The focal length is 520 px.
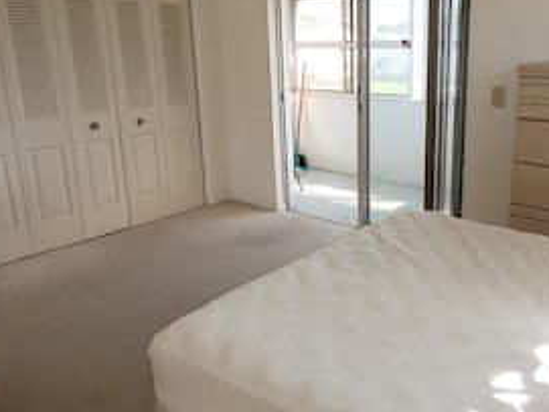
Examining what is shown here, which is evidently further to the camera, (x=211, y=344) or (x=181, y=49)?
(x=181, y=49)

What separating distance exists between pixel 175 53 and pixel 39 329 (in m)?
2.38

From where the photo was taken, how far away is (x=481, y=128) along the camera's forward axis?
122 inches

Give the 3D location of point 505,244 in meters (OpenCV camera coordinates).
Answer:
(0.91, 0.15, 1.92)

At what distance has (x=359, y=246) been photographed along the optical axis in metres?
2.02

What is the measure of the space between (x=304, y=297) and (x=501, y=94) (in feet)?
6.74

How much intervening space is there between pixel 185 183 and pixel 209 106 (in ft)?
2.33

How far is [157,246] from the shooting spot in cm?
405

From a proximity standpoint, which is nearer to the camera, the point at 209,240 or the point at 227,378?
the point at 227,378

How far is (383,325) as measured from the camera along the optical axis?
57.5 inches

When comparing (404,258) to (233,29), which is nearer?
(404,258)

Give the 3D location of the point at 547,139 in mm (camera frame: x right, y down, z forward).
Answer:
(1385, -337, 2421)

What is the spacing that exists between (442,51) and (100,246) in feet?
9.24

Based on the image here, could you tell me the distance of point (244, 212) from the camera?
473 cm

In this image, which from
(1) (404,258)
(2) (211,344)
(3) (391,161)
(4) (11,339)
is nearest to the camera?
(2) (211,344)

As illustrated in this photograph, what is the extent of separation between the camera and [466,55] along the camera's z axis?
3.09 m

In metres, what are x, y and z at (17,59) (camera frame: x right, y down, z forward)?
(-1.62, -0.96, 3.70)

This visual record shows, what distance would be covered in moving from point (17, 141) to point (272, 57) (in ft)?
6.26

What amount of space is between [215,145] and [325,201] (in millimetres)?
1125

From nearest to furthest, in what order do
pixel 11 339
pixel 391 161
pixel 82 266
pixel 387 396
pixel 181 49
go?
pixel 387 396 → pixel 11 339 → pixel 82 266 → pixel 181 49 → pixel 391 161

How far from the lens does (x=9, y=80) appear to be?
145 inches

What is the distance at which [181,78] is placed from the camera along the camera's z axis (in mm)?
4508

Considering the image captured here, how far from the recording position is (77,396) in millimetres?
2441
